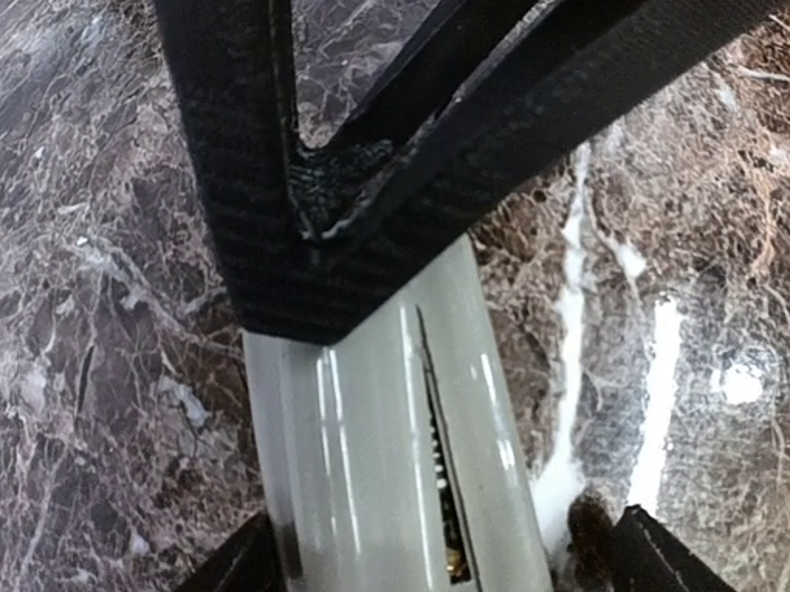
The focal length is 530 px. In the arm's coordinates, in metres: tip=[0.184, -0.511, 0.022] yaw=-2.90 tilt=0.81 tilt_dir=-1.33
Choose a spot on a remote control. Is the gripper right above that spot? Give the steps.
Remote control: at (372, 474)
Spot straight below the gripper: (448, 541)
Error right in the image ≈ -0.011 m
Error up in the image ≈ 0.013 m
Image right, in the arm's axes = (cos(yaw), sin(yaw)) = (cos(-2.90), sin(-2.90)) = (-0.971, -0.239)
Image up, in the arm's axes = (-sin(yaw), cos(yaw)) = (0.239, -0.971)
Move = error right × image right + error up × image up = -0.011 × (-0.971, -0.239) + 0.013 × (0.239, -0.971) = (0.014, -0.010) m
Goal = tip + move = (0.184, -0.511) + (0.014, -0.010) = (0.198, -0.521) m
Length of the move = √(0.014² + (-0.010)²) = 0.017 m
Lined up (within 0.02 m)? 0.017 < 0.02, so yes
